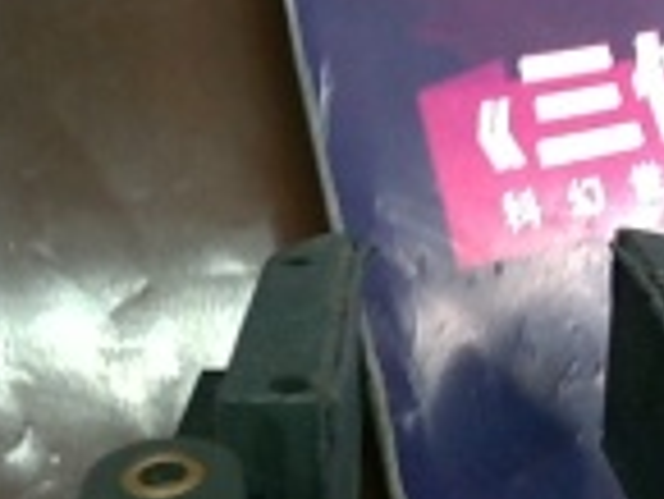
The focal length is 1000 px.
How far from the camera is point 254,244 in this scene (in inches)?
4.97

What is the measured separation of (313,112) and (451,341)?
0.115 feet

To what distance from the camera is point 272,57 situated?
137 mm

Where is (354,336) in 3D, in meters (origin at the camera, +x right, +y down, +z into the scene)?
(0.002, 0.008, 0.088)

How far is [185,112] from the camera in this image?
0.427ft

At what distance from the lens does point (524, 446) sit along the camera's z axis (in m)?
0.121

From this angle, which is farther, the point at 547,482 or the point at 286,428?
the point at 547,482

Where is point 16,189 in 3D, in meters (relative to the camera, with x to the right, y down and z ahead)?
(-0.037, -0.007, 0.120)

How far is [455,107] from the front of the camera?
0.135 meters

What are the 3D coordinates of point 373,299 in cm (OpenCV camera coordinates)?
(0.5, 0.6, 12.4)

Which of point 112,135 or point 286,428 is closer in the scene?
point 286,428

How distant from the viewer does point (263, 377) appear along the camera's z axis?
74mm

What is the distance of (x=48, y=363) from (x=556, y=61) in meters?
0.079

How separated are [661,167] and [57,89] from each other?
82mm

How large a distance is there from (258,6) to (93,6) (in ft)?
0.073

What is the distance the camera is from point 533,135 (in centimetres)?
13.5

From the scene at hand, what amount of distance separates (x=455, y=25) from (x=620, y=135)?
0.028 m

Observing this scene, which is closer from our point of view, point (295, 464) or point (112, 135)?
point (295, 464)

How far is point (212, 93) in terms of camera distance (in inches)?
5.21

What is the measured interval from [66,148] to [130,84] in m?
0.012

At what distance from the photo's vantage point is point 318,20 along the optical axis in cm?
13.5
